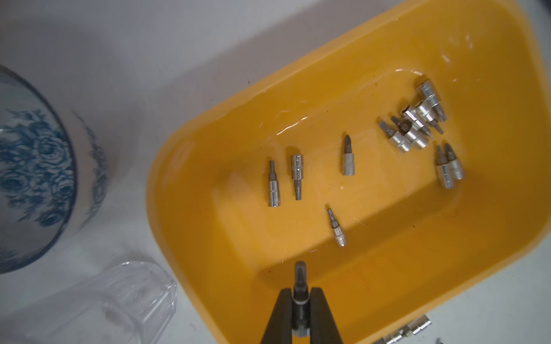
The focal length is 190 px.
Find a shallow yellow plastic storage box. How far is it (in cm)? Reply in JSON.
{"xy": [431, 238], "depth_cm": 17.1}
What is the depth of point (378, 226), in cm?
18.8
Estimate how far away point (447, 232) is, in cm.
16.7
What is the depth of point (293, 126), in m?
0.175
